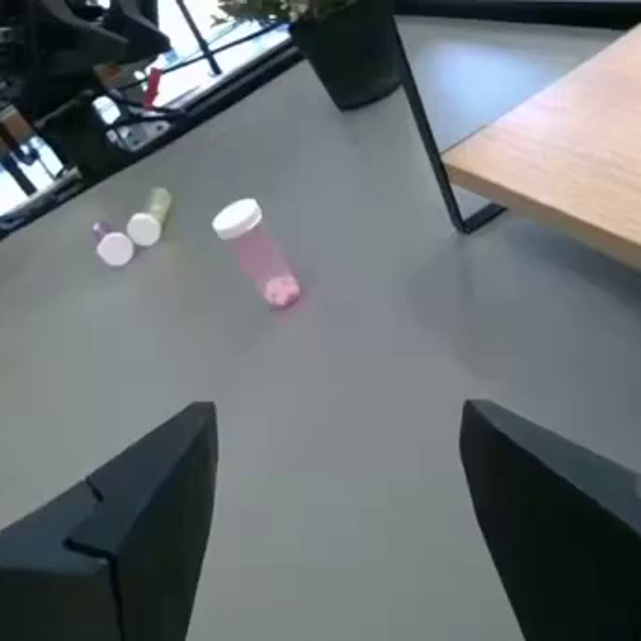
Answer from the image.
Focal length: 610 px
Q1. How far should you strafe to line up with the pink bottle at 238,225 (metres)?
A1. left 0.043 metres

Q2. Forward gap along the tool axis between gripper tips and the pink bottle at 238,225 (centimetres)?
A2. 22.0 centimetres

